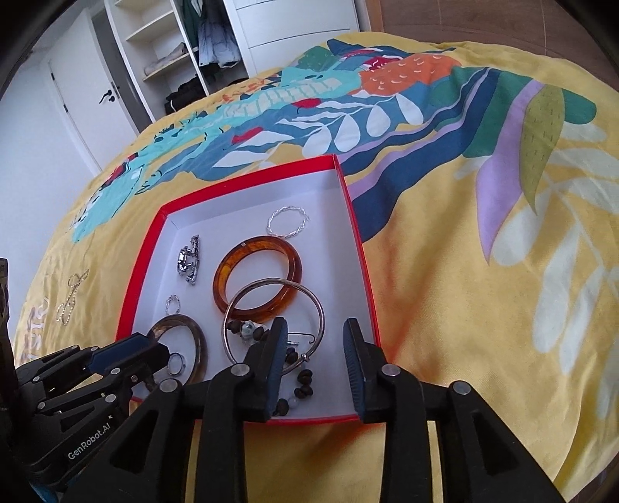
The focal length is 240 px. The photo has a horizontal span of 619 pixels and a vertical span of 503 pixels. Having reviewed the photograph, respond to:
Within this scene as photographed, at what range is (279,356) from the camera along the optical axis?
91 mm

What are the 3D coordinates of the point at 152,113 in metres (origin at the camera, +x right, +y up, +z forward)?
(-1.016, 0.938, 1.006)

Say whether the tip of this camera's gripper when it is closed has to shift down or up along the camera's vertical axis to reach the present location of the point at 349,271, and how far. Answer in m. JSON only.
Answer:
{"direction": "up", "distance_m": 0.031}

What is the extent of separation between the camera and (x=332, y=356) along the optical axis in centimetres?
13.9

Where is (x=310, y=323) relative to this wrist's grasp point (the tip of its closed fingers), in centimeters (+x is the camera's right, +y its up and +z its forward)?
(-0.4, -0.3, 2.7)

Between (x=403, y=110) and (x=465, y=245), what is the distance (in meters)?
0.263

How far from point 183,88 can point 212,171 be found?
1.472m

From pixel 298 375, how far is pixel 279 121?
400 mm

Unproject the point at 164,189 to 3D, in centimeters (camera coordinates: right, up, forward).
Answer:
(-25.1, 12.3, 32.5)

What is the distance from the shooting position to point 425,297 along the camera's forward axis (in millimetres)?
129

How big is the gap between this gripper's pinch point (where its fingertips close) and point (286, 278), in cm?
5.4

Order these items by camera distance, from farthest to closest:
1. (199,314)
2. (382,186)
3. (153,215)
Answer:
1. (153,215)
2. (382,186)
3. (199,314)

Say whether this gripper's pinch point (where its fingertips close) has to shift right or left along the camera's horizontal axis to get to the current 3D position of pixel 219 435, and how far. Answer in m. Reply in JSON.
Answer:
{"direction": "left", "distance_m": 0.026}

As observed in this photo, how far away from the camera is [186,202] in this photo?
22.7 cm

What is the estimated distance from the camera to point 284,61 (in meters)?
1.021

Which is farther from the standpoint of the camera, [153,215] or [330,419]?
[153,215]

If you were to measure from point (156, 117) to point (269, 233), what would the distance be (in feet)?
5.170

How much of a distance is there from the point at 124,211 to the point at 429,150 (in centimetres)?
50.5

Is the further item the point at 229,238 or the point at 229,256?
the point at 229,238

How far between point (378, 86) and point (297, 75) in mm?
476

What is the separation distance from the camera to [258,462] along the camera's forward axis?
10.5 centimetres

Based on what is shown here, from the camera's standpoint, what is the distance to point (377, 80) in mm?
374

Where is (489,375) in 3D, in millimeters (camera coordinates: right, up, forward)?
(100, -64, 99)

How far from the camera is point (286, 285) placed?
0.167 metres

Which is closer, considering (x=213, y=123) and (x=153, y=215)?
(x=153, y=215)

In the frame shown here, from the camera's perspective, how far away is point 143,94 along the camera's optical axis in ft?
2.899

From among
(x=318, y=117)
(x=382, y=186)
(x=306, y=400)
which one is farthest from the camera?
(x=318, y=117)
